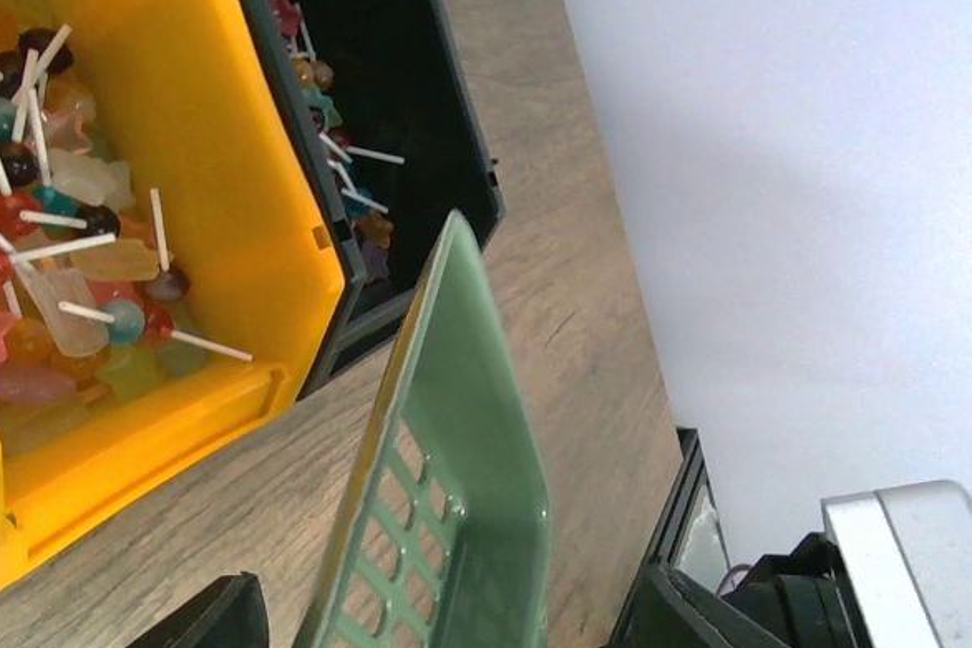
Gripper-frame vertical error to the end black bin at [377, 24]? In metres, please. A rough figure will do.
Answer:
0.09 m up
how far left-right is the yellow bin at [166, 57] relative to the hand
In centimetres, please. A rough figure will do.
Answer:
9 cm left
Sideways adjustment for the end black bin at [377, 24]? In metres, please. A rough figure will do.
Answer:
0.03 m left
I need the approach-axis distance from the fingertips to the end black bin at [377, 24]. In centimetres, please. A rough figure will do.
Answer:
about 26 cm
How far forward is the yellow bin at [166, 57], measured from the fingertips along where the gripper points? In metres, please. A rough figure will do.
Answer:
about 0.15 m
